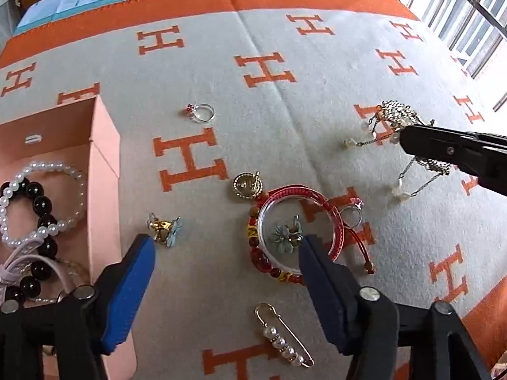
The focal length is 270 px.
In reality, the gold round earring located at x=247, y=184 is 2 cm wide.
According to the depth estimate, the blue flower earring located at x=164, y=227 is 15 cm from the camera.
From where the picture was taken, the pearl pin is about 14 cm away.
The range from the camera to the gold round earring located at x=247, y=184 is 18 cm.
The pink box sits 16 cm from the camera.
